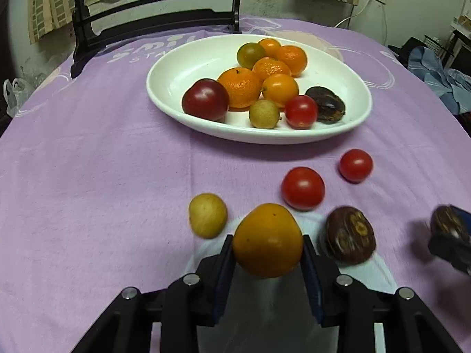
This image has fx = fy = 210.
Query: Width of the small yellow fruit at (x=208, y=213) please.
[A] 4.8cm
[B] 2.3cm
Result: B
